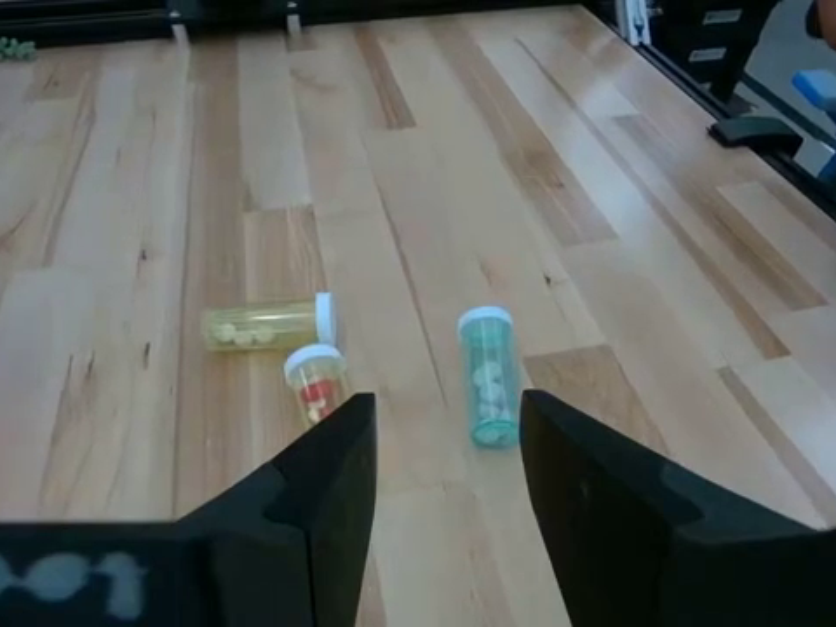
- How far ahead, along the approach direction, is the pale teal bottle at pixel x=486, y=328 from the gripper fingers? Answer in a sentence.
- The fingertips would come level with the pale teal bottle at pixel x=486, y=328 after a forward move of 15cm.
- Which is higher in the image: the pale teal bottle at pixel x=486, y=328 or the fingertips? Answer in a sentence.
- The pale teal bottle at pixel x=486, y=328 is higher in the image.
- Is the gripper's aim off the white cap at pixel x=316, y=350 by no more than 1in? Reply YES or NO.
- NO
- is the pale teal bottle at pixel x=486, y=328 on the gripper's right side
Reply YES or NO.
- YES
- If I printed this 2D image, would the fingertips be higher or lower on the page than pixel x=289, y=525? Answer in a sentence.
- The fingertips are higher in the 2D image.
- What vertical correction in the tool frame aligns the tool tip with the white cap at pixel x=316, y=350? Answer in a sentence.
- The TCP, moving up or down in the tool frame to center on the white cap at pixel x=316, y=350, needs to go 4cm down.
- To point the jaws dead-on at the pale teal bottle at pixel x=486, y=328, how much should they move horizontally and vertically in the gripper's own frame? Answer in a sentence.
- Aligning the claw with the pale teal bottle at pixel x=486, y=328 in the gripper's own frame takes 3cm to the right and 4cm down.
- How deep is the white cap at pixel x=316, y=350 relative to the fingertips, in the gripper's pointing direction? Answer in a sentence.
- Counting only the direction the gripper points, the white cap at pixel x=316, y=350 is ahead of the jaw tips by 13cm.
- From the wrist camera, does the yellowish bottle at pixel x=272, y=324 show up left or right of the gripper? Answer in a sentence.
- Aligning the TCP with the yellowish bottle at pixel x=272, y=324 requires a shift to the left.
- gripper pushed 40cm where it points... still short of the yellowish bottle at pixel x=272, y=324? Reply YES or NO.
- NO
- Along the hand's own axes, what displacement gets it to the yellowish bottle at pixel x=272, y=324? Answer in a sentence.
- The TCP reaches the yellowish bottle at pixel x=272, y=324 after a tool-frame translation of 8cm to the left, 4cm down and 16cm forward.
